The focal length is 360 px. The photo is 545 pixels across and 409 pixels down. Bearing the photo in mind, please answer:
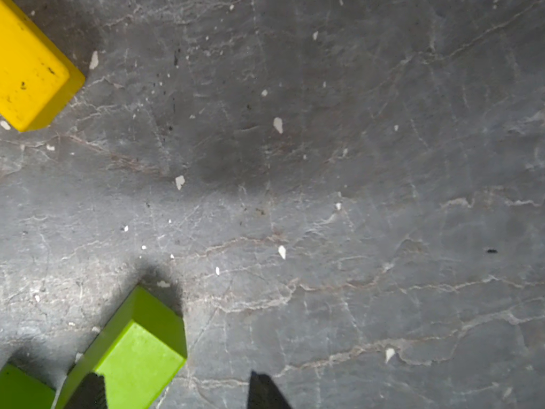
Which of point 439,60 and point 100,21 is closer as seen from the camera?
point 100,21

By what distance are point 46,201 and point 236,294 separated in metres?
0.10

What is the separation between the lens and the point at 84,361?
0.514 feet

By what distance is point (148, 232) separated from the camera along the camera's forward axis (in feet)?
0.53

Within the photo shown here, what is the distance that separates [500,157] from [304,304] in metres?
0.11

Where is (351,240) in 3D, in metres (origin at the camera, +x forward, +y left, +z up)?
(0.190, -0.035, -0.016)

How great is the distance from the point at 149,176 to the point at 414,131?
0.406ft

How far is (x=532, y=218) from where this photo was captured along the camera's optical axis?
21.4 cm

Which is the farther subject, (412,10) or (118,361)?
(412,10)

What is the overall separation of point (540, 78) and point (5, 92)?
0.23 meters

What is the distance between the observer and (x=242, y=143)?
0.537 ft

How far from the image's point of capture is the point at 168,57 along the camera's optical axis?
146 millimetres

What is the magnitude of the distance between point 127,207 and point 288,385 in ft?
0.40

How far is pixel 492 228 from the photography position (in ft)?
0.69

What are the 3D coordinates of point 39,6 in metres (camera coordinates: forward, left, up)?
(0.126, 0.095, 0.076)

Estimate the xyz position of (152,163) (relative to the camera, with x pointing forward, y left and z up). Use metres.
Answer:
(0.154, 0.055, 0.017)

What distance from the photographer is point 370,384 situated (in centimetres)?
21.3

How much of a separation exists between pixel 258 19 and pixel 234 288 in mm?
116

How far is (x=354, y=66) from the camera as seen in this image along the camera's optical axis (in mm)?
170

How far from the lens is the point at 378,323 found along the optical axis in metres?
0.21

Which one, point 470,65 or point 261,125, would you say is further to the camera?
point 470,65

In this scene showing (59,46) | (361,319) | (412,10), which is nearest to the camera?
(59,46)

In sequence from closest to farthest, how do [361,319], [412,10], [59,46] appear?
[59,46] → [412,10] → [361,319]
